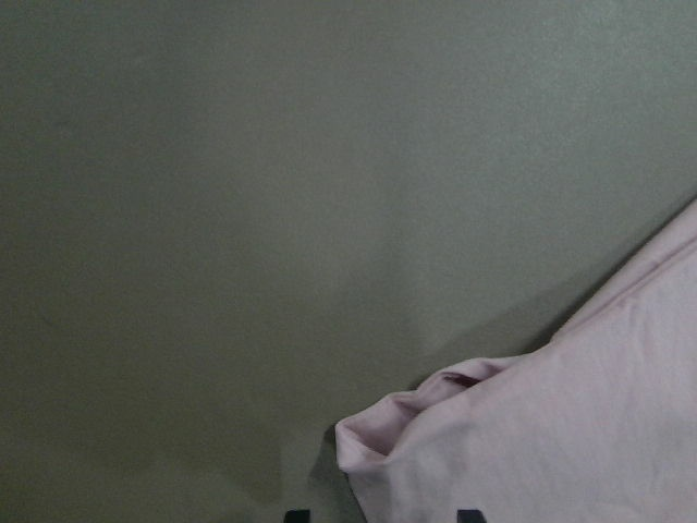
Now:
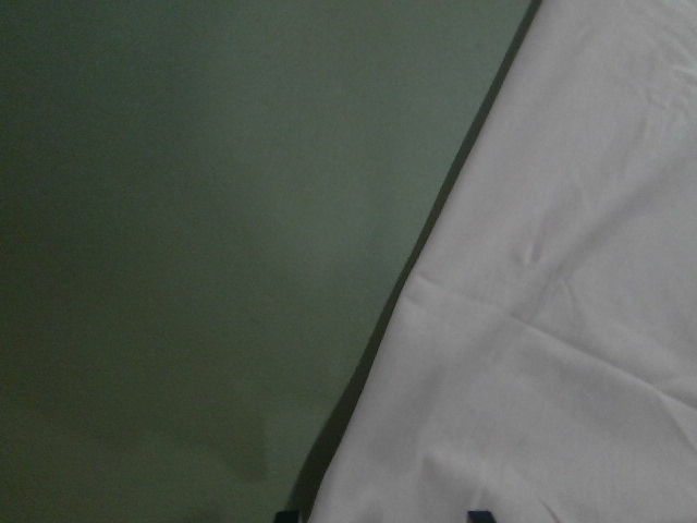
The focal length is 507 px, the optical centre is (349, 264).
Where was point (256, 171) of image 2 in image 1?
[39, 171]
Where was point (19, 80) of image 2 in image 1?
out of view
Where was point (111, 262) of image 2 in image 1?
out of view
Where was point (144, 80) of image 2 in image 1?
out of view
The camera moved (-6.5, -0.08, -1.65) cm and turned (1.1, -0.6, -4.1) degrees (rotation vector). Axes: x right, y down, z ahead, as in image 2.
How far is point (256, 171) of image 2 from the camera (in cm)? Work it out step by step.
Match in image 1: (39, 171)
Lens distortion: small
Corrected for the turn = (39, 171) rotated by (-1.1, 0.6, 4.1) degrees = (54, 160)
Parallax in x = 54 − 256 = -202 px
Pixels from centre = 54 − 349 = -295 px
Depth = (focal length × move right − pixels from centre × move ahead) ÷ parallax = (507 × (-6.5) − (-295) × (-1.65)) ÷ (-202) = (-3295.5 − 486.75) ÷ (-202) = -3782.25 ÷ (-202) = 18.7 cm
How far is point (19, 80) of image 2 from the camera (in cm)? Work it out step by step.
Match in image 1: out of view, so can't triangulate
Depth by eye ≈ 17.6 cm
